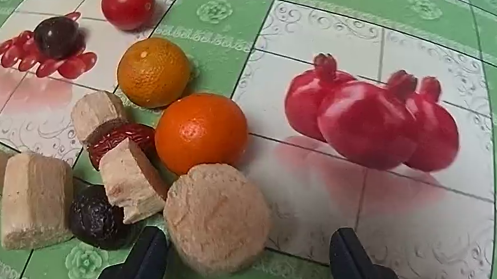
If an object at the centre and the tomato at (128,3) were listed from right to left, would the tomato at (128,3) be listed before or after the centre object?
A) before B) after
B) after

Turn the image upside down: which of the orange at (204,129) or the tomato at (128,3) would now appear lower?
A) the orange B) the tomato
B) the tomato

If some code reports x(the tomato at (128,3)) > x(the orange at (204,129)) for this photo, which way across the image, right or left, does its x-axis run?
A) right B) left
B) left

